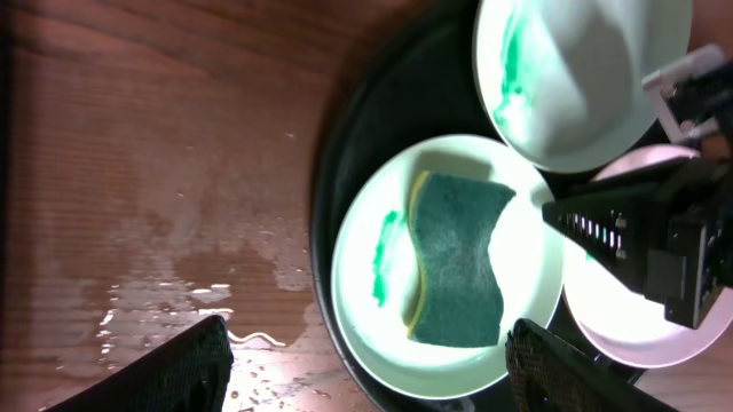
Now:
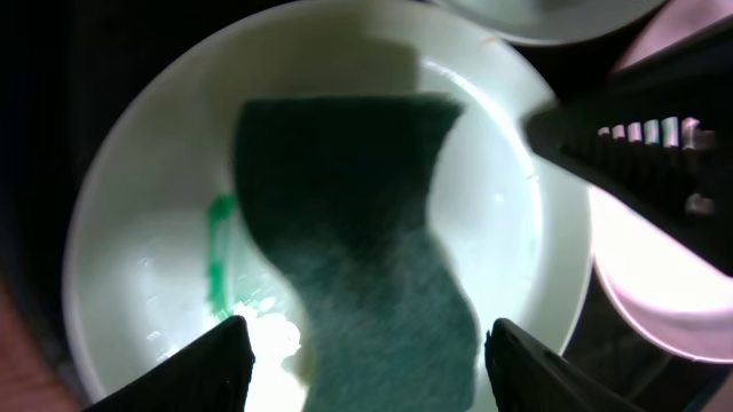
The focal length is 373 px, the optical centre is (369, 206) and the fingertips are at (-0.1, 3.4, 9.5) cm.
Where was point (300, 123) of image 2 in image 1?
[450, 186]
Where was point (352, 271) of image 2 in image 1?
[460, 255]
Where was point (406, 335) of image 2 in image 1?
[476, 293]
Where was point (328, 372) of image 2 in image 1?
[433, 307]
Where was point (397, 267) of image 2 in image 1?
[477, 259]
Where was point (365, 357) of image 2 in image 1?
[456, 300]
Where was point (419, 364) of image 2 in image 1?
[478, 311]
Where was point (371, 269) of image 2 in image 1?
[468, 256]
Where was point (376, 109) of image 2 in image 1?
[481, 187]
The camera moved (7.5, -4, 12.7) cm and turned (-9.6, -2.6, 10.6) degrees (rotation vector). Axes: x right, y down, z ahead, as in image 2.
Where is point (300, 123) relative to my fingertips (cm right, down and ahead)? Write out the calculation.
In image 1: (450, 186)
Lens distortion: small
Corrected for the turn = (450, 186) rotated by (9.6, 2.6, -10.6) degrees = (459, 105)
Shift in x = 459 - 300 = 159 px
Pixels from centre = 459 - 369 = 90 px
Depth = (focal length × move right - pixels from centre × move ahead) / shift = (373 × 7.5 - 90 × 12.7) / 159 = (2797.5 - 1143) / 159 = 1654.5 / 159 = 10.4 cm
Right of the camera = (x - centre x) × depth / focal length = (300 - 369) × 10.4 / 373 = -1.9 cm
Down from the camera = (y - centre y) × depth / focal length = (123 - 206) × 10.4 / 373 = -2.3 cm
Offset = (right, down, depth) - fingertips = (-1.9, -2.3, 10.4) - (-0.1, 3.4, 9.5) = (-1.8, -5.7, 0.9) cm
Between the fingers? no
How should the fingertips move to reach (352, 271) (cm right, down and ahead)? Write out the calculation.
In image 1: (460, 255)
Lens distortion: small
Corrected for the turn = (460, 255) rotated by (9.6, 2.6, -10.6) degrees = (479, 174)
Shift in x = 479 - 352 = 127 px
Pixels from centre = 479 - 369 = 110 px
Depth = (focal length × move right - pixels from centre × move ahead) / shift = (373 × 7.5 - 110 × 12.7) / 127 = (2797.5 - 1397) / 127 = 1400.5 / 127 = 11.0 cm
Right of the camera = (x - centre x) × depth / focal length = (352 - 369) × 11.0 / 373 = -0.5 cm
Down from the camera = (y - centre y) × depth / focal length = (271 - 206) × 11.0 / 373 = 1.9 cm
Offset = (right, down, depth) - fingertips = (-0.5, 1.9, 11.0) - (-0.1, 3.4, 9.5) = (-0.4, -1.5, 1.5) cm
Between the fingers? no
